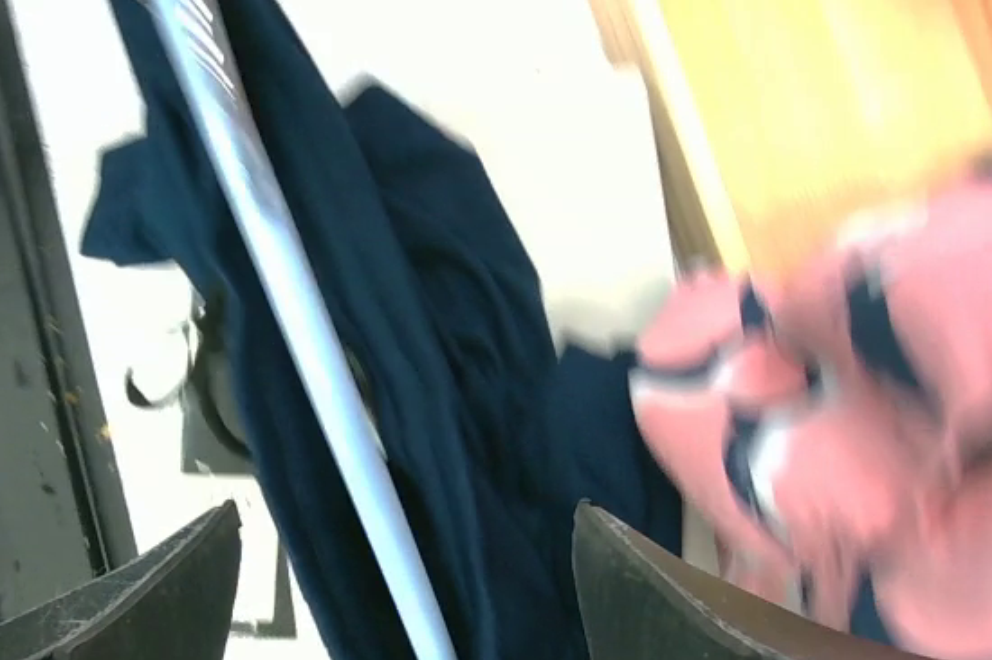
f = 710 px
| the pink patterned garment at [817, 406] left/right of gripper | right |
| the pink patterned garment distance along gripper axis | 60 mm |
